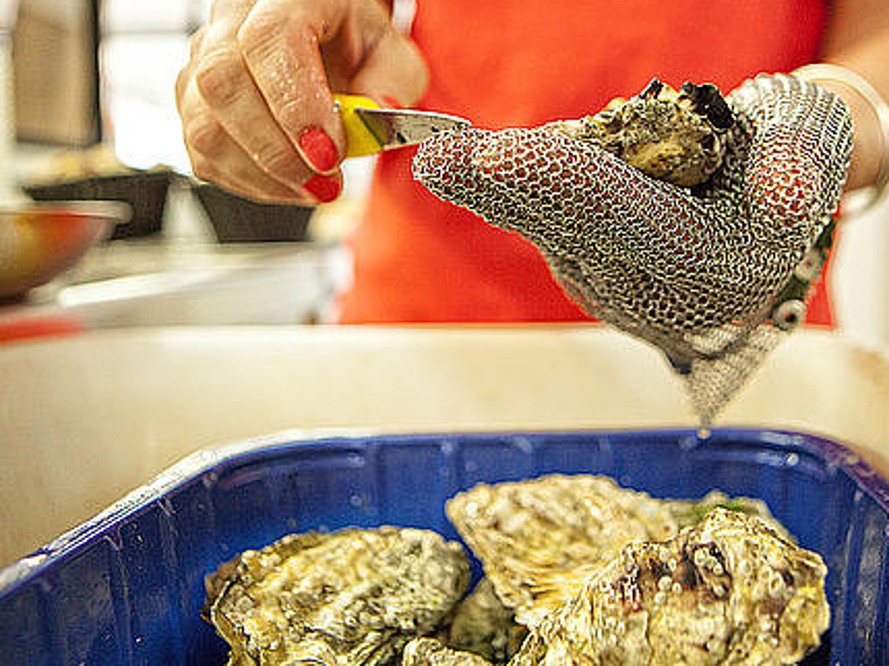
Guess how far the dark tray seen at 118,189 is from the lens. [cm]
149.0 centimeters

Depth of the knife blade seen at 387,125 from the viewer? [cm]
58.3 centimeters

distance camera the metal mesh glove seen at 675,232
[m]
0.534 meters

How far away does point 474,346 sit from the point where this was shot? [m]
0.757 meters

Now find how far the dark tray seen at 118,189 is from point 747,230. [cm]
108.4 centimeters

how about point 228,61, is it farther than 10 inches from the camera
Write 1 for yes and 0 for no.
1

